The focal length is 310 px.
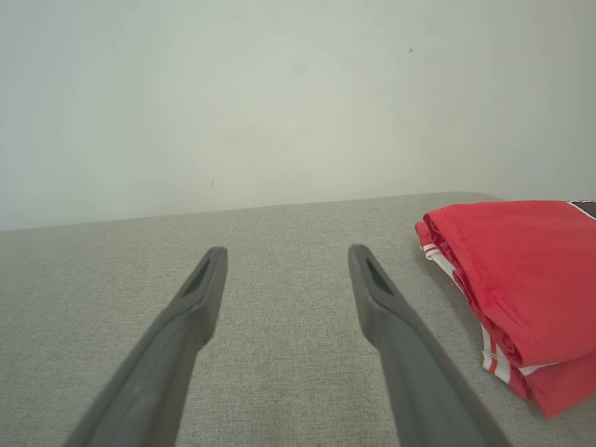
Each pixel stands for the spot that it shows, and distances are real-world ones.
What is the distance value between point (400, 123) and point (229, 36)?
0.325 m

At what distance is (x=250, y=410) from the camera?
18.3 centimetres

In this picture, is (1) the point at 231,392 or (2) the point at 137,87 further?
(2) the point at 137,87

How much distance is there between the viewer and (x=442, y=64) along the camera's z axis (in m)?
0.525

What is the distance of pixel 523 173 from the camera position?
60.3 centimetres

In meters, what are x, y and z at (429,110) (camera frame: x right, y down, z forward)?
(0.236, -0.201, 0.557)

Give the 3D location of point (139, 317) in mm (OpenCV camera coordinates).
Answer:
(-138, 81, 256)

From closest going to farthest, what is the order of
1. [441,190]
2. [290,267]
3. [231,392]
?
[231,392], [290,267], [441,190]

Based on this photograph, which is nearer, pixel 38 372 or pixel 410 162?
pixel 38 372

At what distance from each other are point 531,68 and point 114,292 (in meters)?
0.708

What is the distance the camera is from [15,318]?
0.266 meters

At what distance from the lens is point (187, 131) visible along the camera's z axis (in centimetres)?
57.1

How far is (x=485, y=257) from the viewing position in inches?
8.68

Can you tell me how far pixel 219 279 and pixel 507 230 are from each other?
0.792 feet

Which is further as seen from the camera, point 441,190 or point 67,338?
point 441,190

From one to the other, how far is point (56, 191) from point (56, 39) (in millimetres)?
279

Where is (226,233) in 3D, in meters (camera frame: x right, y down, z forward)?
(-0.091, 0.013, 0.385)

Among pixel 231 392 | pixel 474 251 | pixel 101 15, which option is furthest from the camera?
pixel 101 15

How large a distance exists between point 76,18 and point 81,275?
439 mm

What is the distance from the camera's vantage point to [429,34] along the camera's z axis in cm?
50.7

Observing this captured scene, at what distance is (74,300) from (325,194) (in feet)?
1.494

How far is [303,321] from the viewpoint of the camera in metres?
0.240

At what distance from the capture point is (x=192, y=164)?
0.598 m
